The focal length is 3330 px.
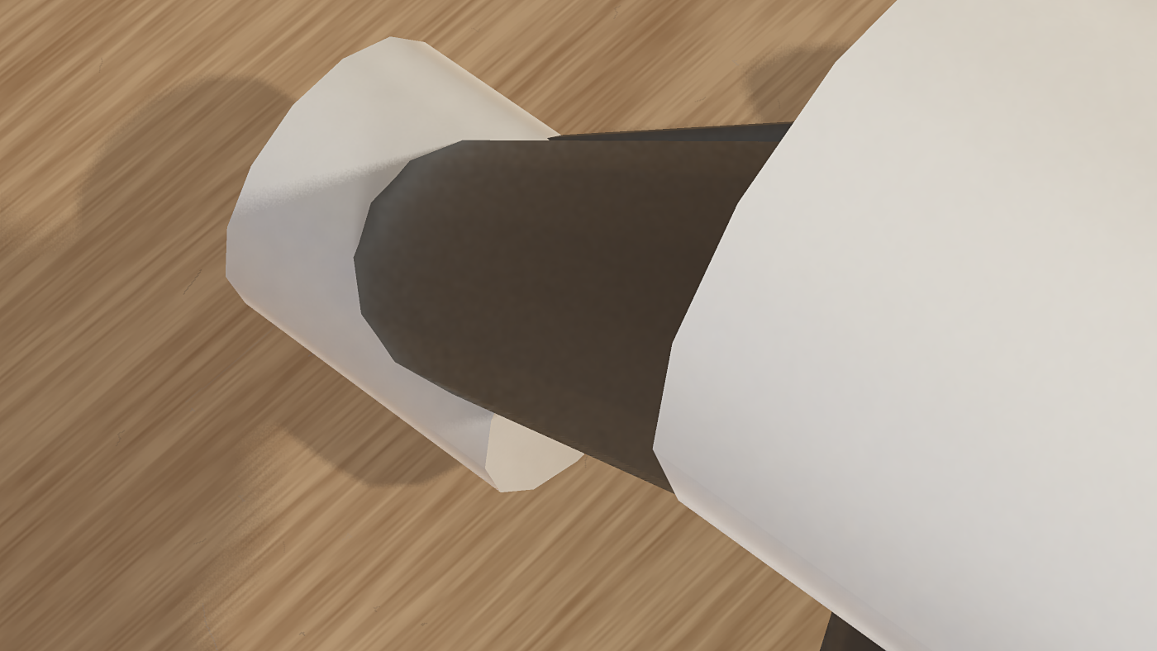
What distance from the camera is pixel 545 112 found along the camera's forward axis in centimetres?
75.6

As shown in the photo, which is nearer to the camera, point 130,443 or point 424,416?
point 424,416

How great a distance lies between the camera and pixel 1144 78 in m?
0.267

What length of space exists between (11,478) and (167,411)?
0.118 feet

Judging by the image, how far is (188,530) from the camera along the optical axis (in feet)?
2.301

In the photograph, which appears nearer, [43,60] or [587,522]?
[587,522]

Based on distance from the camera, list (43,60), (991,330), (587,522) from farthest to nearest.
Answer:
(43,60)
(587,522)
(991,330)

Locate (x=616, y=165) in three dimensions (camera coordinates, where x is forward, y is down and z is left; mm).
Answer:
(448, -21, -5)

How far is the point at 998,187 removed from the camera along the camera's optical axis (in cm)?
26.2

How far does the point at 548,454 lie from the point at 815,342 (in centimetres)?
36.9

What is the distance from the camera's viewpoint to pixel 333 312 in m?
0.620

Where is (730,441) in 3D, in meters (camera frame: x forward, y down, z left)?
(0.277, 0.010, -0.013)

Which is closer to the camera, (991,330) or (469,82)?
(991,330)

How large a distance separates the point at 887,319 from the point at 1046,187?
0.053 feet

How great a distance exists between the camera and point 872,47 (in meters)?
0.269

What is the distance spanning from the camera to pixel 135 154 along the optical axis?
29.68 inches

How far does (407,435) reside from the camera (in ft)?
2.335

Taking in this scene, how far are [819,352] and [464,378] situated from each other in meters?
0.265

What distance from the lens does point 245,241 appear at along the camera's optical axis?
62.7cm

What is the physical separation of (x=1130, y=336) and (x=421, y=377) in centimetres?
36.2

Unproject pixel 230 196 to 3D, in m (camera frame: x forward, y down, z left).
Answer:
(0.747, -0.029, 0.078)

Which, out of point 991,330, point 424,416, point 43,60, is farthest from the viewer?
point 43,60

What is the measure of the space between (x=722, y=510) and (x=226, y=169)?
47.6cm
